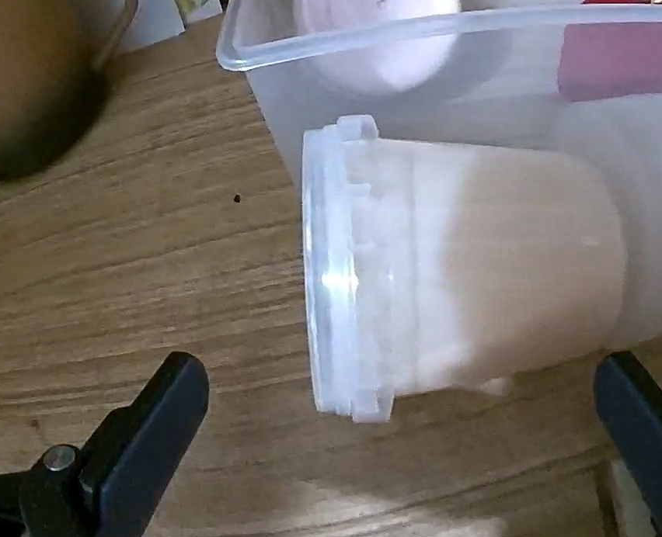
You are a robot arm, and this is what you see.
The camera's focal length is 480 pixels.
Q: Range to pixel (464, 375) (millimeters)? Just the number.
A: 90
Q: Pixel (218, 139) from pixel (132, 115), distance (millimeters)? Just the number.
A: 58
Q: What's the depth to pixel (346, 339) (millimeters)? Just the number.
A: 81
Q: Estimate the distance between the camera and pixel (218, 139). Use millimeters. Just the number.
A: 189
Q: please estimate depth for pixel (171, 359)
Use millimeters. Just the number.
A: 105
